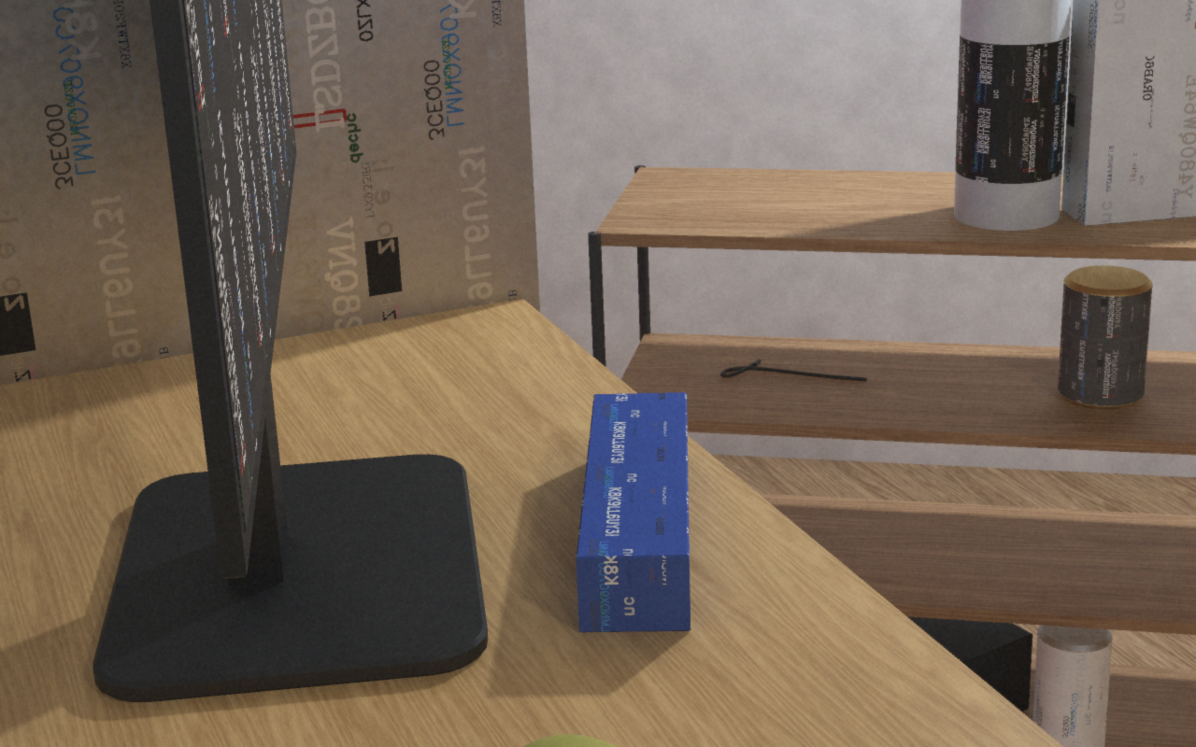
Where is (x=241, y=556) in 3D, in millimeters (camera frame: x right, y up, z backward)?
(-112, -58, -582)

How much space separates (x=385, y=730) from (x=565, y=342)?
454mm

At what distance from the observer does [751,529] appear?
912 millimetres

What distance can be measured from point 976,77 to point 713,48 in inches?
59.47

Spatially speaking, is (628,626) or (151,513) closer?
(628,626)

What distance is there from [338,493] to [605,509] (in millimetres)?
165

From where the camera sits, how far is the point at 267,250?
0.783 m

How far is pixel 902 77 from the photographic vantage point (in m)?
2.946

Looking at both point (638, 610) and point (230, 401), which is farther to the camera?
point (638, 610)

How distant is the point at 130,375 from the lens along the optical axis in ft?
3.753

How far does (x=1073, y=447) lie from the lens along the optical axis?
1.562 meters

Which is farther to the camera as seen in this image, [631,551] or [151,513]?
[151,513]

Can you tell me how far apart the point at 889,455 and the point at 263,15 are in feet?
7.929

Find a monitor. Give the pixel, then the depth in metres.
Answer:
[340,528], 0.909 metres

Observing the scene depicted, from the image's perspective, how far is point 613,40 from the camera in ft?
9.905

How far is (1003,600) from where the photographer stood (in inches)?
64.88

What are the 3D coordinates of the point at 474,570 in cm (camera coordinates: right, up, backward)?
(-5.7, -9.1, -86.1)

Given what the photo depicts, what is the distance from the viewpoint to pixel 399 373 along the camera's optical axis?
1.130 m
